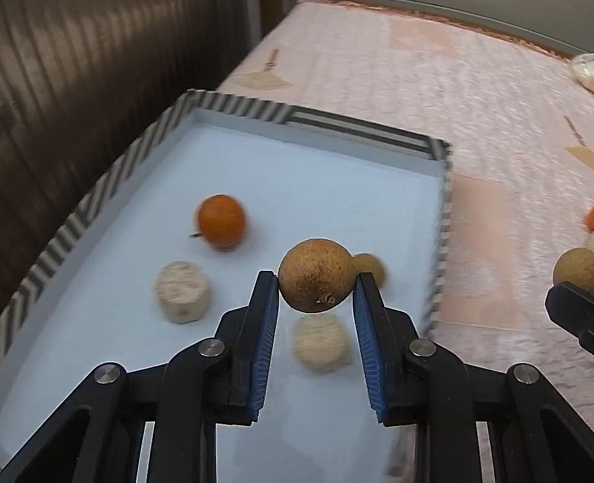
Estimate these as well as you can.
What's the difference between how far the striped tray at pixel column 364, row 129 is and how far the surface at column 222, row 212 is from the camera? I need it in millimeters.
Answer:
47 millimeters
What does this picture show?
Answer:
A black two-fingered gripper holds a round brown object above a pale tray with a striped rim, which has a few other small round items in it and rests on a pinkish patterned cloth.
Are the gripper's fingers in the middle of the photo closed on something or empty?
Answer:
They are closed on a round brown object.
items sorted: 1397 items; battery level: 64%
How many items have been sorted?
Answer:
1397 items have been sorted.
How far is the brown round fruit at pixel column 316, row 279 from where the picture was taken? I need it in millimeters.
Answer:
114 millimeters
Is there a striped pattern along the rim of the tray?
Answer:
Yes, there is.
